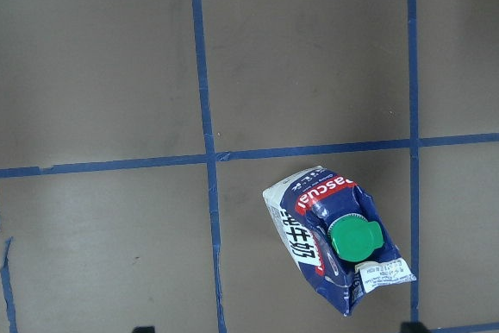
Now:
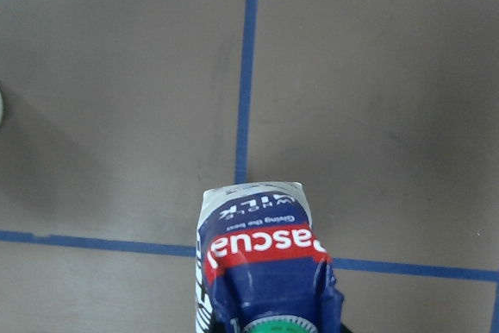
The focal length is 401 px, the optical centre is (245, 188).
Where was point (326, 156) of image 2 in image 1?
[268, 68]
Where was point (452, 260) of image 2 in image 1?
[374, 136]
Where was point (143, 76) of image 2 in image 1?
[113, 21]
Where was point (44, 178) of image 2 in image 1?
[41, 117]
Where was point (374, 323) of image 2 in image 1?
hidden
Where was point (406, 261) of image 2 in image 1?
[341, 142]
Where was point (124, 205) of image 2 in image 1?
[113, 130]
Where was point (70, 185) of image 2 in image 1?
[65, 120]
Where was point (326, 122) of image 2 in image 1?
[264, 40]
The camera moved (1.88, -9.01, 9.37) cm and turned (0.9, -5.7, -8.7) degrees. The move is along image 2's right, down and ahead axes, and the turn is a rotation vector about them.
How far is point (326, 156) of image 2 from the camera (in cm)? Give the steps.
In image 1: (268, 68)
Lens distortion: small
Without the rotation = (268, 68) rotated by (-0.9, 5.7, 8.7) degrees = (326, 81)
Parallax in y = 81 - 156 = -75 px
Pixels from centre = 81 - 188 = -107 px
Depth = (focal length · move down - pixels from centre · move ahead) / parallax = (401 · (-9.01) - (-107) · 9.37) / (-75) = (-3613.01 - (-1002.59)) / (-75) = -2610.42 / (-75) = 34.8 cm
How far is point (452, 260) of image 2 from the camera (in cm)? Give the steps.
In image 1: (374, 136)
Lens distortion: small
Without the rotation = (374, 136) rotated by (-0.9, 5.7, 8.7) degrees = (426, 164)
Parallax in y = 164 - 260 = -96 px
Pixels from centre = 164 - 188 = -24 px
Depth = (focal length · move down - pixels from centre · move ahead) / parallax = (401 · (-9.01) - (-24) · 9.37) / (-96) = (-3613.01 - (-224.88)) / (-96) = -3388.13 / (-96) = 35.3 cm
